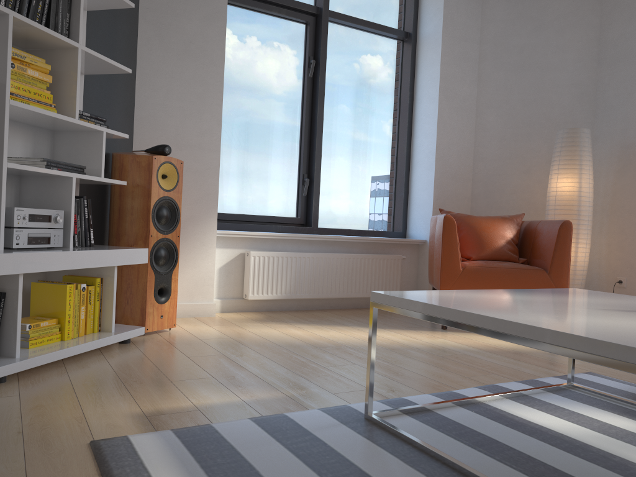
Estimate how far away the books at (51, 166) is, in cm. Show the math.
Edges: (7, 157), (84, 169)
True size ≈ 36.7 cm
Size in the image = sqrt((84 - 7)^2 + (169 - 157)^2) = 78 px
Focal length ≈ 550 px
Distance = focal length * true size / size in the image = 550 * 36.7 / 78 = 258.8 cm
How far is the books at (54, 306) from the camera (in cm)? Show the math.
Edges: (62, 282), (62, 340)
True size ≈ 26.9 cm
Size in the image = 340 - 282 = 58 px
Distance = focal length * true size / size in the image = 550 * 26.9 / 58 = 255.1 cm
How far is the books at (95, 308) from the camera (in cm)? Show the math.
Edges: (85, 276), (85, 334)
True size ≈ 29.0 cm
Size in the image = 334 - 276 = 58 px
Distance = focal length * true size / size in the image = 550 * 29.0 / 58 = 275.0 cm
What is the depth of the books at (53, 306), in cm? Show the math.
Edges: (62, 282), (62, 340)
True size ≈ 27.5 cm
Size in the image = 340 - 282 = 58 px
Distance = focal length * true size / size in the image = 550 * 27.5 / 58 = 260.8 cm
